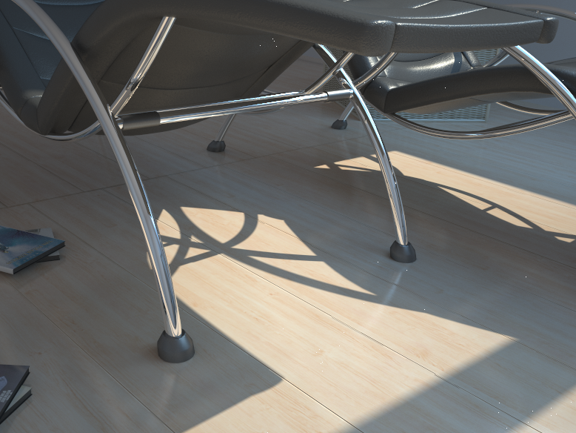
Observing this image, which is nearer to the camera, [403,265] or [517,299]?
[517,299]

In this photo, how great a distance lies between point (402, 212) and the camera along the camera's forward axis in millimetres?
1812

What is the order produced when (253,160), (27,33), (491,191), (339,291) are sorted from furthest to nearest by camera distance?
(253,160), (491,191), (27,33), (339,291)

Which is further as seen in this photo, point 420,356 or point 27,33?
point 27,33

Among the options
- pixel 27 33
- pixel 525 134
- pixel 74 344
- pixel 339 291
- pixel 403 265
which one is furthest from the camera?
pixel 525 134

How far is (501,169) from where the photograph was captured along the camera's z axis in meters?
2.73

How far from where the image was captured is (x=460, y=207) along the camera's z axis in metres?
2.26

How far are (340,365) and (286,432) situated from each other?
0.24 metres

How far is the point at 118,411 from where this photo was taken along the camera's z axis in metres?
1.16

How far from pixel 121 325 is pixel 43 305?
20 centimetres

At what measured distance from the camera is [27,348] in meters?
1.32

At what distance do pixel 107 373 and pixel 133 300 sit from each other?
28 cm

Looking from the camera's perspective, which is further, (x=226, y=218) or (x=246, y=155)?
(x=246, y=155)

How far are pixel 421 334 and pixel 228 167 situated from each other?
1.26 metres

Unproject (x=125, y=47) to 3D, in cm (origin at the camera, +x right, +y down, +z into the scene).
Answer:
(-36, -37, 145)

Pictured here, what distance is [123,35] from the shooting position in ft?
4.45

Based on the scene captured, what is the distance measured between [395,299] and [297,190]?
0.80 meters

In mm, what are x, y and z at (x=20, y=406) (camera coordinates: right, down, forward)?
(-467, 331, 1161)

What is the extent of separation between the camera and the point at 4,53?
182cm

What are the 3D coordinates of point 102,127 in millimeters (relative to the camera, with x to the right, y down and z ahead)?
(-377, -182, 1337)

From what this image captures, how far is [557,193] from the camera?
2473mm

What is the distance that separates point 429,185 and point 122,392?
1565 millimetres

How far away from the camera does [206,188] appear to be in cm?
227
